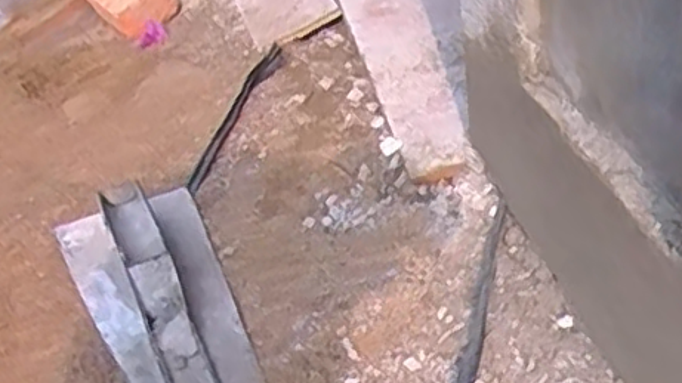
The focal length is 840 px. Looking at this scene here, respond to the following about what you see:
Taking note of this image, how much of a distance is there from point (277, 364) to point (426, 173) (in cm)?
18.9

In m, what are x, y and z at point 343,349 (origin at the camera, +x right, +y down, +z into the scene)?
(0.002, 0.106, 0.554)

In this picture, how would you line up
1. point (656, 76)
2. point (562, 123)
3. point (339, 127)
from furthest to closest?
point (339, 127)
point (562, 123)
point (656, 76)

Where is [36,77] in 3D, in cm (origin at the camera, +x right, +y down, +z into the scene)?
(-30.7, -11.4, 87.1)

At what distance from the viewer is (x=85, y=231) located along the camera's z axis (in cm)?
64.0

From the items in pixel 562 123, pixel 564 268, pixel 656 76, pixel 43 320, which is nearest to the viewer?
pixel 656 76

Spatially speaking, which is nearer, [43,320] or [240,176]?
[43,320]

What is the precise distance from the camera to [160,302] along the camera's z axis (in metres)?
0.550

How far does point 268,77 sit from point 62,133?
0.637 ft

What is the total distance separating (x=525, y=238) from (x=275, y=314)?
180 millimetres

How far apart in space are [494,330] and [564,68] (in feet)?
0.562

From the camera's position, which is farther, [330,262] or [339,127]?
[339,127]

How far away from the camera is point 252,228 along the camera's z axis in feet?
2.095

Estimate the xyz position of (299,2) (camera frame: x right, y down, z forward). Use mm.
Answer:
(-44, -204, 919)

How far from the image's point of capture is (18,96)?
83.6 centimetres

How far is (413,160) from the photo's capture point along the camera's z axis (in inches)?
25.24

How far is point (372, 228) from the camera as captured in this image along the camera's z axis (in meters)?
0.634

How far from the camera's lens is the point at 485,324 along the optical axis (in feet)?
1.750

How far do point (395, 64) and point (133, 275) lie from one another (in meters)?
0.320

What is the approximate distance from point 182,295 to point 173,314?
14 mm

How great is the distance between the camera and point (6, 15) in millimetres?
1182

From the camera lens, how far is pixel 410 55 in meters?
0.752
